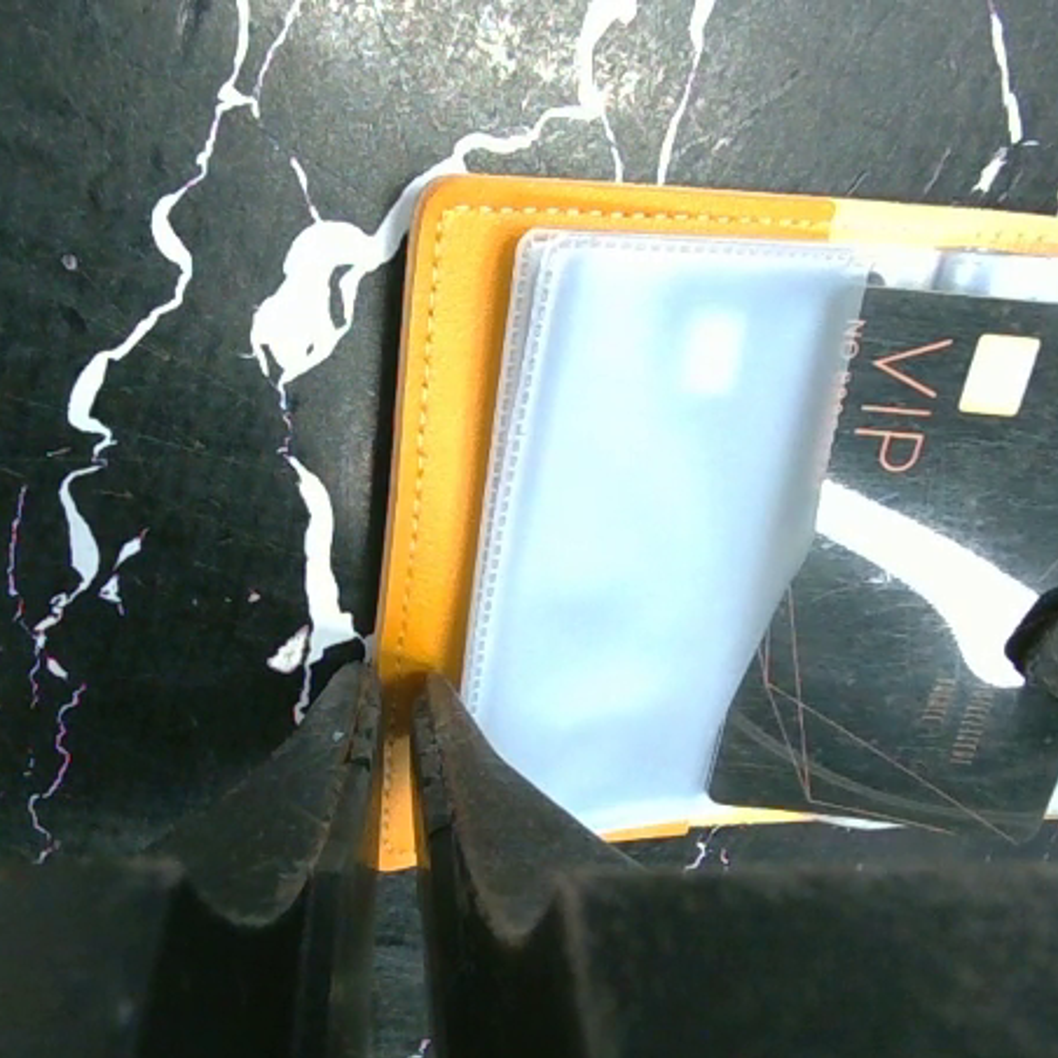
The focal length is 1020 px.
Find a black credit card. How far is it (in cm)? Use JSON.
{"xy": [1017, 403], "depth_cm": 14.2}
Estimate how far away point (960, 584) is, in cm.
15.3
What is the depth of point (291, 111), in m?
0.12
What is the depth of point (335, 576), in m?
0.14
